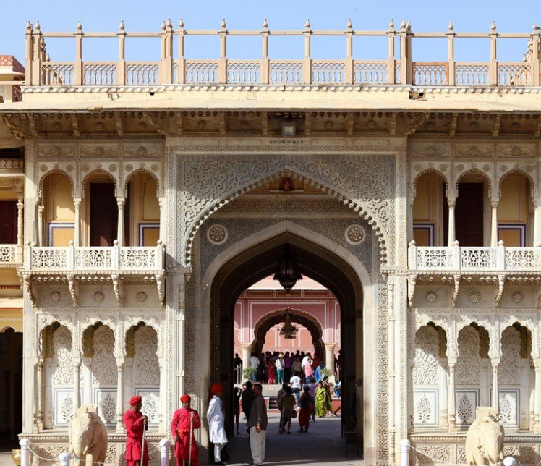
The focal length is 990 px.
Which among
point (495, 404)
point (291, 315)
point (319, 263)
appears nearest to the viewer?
point (495, 404)

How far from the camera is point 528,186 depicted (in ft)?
59.2

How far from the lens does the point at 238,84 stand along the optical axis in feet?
58.7

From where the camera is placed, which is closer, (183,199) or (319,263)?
(183,199)

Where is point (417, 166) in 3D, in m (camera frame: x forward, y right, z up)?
(17.48, 2.60, 1.17)

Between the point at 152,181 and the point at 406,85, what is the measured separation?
16.2ft

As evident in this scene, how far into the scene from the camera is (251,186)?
17.4 meters

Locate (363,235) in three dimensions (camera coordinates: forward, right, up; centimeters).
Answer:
(1833, 172, -5)

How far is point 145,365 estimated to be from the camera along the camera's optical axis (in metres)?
17.8

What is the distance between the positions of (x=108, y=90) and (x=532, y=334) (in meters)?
8.70

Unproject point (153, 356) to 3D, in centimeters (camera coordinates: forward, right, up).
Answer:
(1787, -210, -222)

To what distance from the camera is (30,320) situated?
1753 centimetres

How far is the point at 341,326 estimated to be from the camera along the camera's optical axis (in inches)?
900

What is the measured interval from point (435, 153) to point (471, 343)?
3498 millimetres

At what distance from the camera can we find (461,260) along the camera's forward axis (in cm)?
1704

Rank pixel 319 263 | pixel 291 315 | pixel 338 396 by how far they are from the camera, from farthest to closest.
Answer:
1. pixel 291 315
2. pixel 338 396
3. pixel 319 263

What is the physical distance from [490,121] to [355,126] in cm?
233

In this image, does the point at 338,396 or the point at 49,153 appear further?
the point at 338,396

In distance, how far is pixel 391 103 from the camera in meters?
17.1

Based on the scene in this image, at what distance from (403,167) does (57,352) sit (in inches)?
276

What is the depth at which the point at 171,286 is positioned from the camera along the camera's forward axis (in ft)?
57.3

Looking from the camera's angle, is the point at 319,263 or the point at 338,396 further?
the point at 338,396

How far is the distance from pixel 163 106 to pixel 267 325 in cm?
2599
